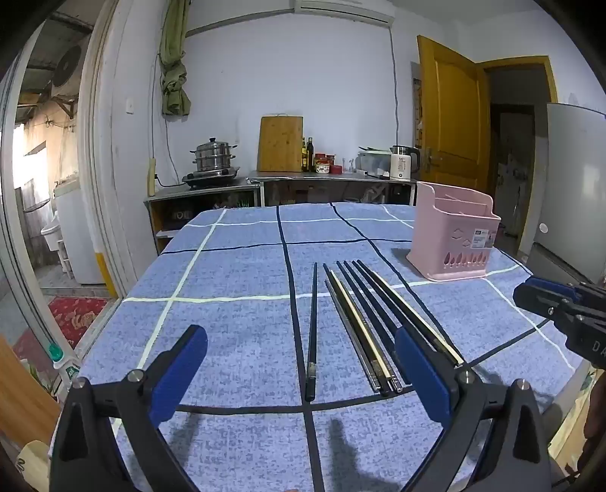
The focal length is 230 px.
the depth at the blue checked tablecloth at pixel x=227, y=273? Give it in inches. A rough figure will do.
13

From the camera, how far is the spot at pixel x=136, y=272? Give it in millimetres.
1120

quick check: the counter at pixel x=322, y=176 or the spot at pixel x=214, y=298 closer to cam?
spot at pixel x=214, y=298

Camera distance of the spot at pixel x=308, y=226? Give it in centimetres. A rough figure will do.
53

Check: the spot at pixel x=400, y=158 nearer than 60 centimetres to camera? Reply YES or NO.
NO.

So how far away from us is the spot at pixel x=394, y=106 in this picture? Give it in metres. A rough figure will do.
1.52

